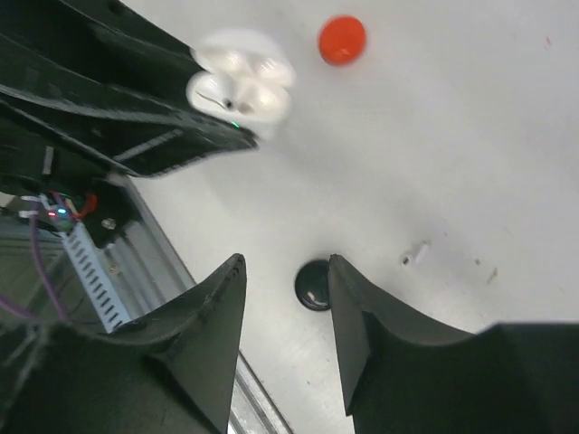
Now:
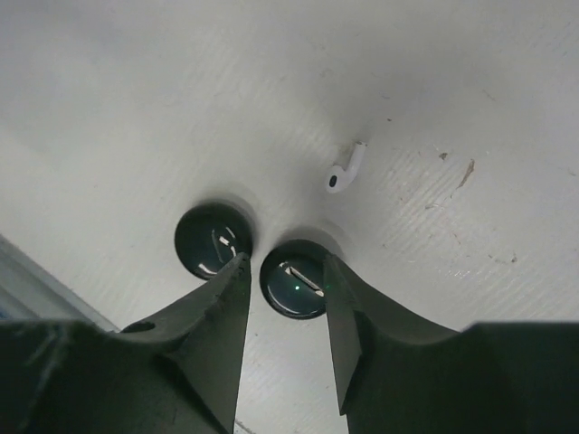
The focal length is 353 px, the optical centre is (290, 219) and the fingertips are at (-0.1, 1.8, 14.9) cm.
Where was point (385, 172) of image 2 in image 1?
[439, 265]
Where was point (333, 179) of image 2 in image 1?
[405, 260]
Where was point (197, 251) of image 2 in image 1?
[309, 286]
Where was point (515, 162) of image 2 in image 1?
[524, 276]
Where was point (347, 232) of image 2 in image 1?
[407, 297]
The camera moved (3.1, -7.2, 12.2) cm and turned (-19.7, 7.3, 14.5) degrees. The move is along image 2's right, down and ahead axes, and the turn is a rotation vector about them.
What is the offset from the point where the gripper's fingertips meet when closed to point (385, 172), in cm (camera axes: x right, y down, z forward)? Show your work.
In image 1: (439, 265)
Lens distortion: small
With the camera's turn undone = (439, 265) rotated by (19.7, -7.3, -14.5) degrees = (384, 111)
Disparity in y = 111 − 172 = -61 px
Pixels from centre = 111 − 219 = -108 px
Depth = (focal length × move down − pixels from centre × move ahead) / disparity = (353 × (-7.2) − (-108) × 12.2) / (-61) = (-2541.6 − (-1317.6)) / (-61) = -1224 / (-61) = 20.1 cm
Right of the camera = (x − centre x) × depth / focal length = (385 − 290) × 20.1 / 353 = 5.4 cm
Down from the camera = (y − centre y) × depth / focal length = (172 − 219) × 20.1 / 353 = -2.7 cm
From the fingertips = (right, down, depth) − fingertips = (5.4, -2.7, 20.1) − (-0.1, 1.8, 14.9) = (5.5, -4.5, 5.2) cm
Would the fingertips close on that exact spot? no
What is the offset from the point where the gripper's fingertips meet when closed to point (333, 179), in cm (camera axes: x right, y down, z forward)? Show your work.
In image 1: (405, 260)
Lens distortion: small
With the camera's turn undone = (405, 260) rotated by (19.7, -7.3, -14.5) degrees = (351, 114)
Disparity in y = 114 − 179 = -65 px
Pixels from centre = 114 − 219 = -105 px
Depth = (focal length × move down − pixels from centre × move ahead) / disparity = (353 × (-7.2) − (-105) × 12.2) / (-65) = (-2541.6 − (-1281)) / (-65) = -1260.6 / (-65) = 19.4 cm
Right of the camera = (x − centre x) × depth / focal length = (333 − 290) × 19.4 / 353 = 2.4 cm
Down from the camera = (y − centre y) × depth / focal length = (179 − 219) × 19.4 / 353 = -2.2 cm
From the fingertips = (right, down, depth) − fingertips = (2.4, -2.2, 19.4) − (-0.1, 1.8, 14.9) = (2.5, -4.0, 4.5) cm
Would the fingertips close on that exact spot? no
